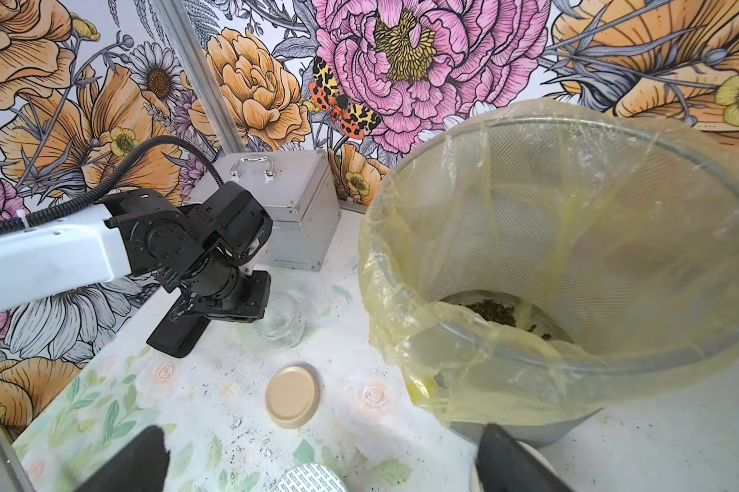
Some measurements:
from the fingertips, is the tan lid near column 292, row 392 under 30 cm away No
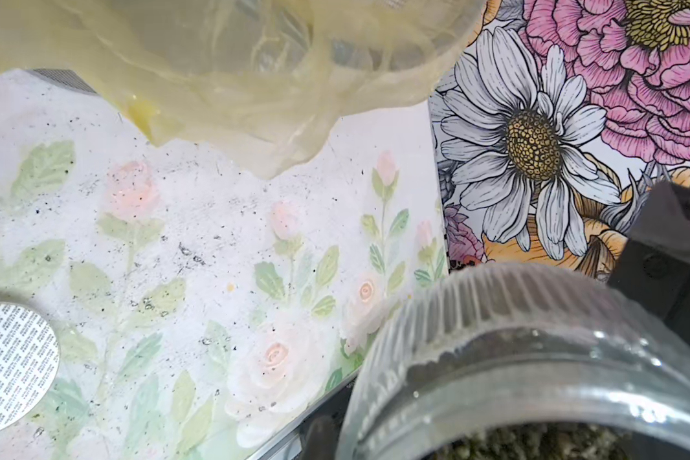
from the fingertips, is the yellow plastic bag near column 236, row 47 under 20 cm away Yes
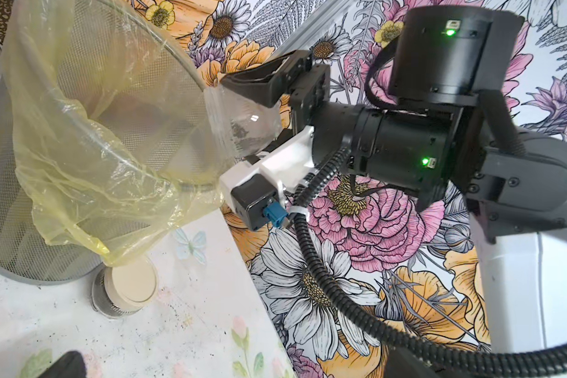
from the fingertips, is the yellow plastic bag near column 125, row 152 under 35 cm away Yes
